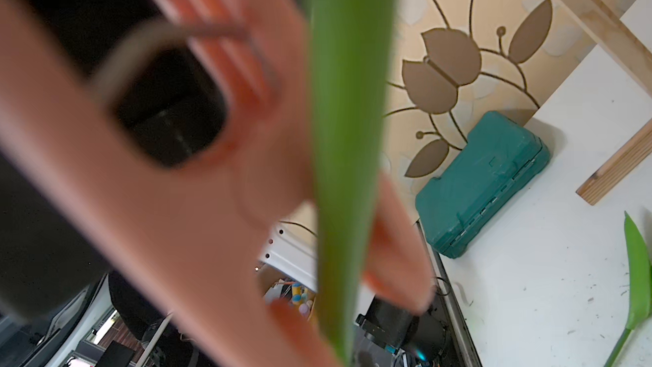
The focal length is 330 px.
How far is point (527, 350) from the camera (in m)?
0.40
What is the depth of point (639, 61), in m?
0.36
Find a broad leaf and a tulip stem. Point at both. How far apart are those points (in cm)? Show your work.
Broad leaf: pixel (641, 292), depth ~ 31.6 cm
Tulip stem: pixel (618, 348), depth ~ 31.4 cm
Difference in the image plane ~ 5.4 cm
Depth difference = 31.6 - 31.4 = 0.2 cm
Total distance = sqrt(difference in the image plane**2 + depth difference**2) = sqrt(5.4**2 + 0.2**2) = 5.4 cm
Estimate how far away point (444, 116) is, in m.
0.69
